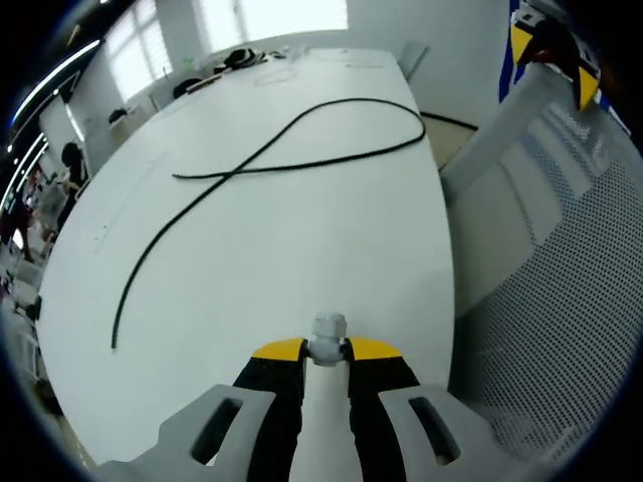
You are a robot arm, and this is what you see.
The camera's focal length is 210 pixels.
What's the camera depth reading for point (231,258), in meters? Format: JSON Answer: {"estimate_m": 0.21}
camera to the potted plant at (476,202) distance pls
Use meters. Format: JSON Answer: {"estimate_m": null}
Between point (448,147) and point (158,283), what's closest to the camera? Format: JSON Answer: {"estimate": "point (158,283)"}
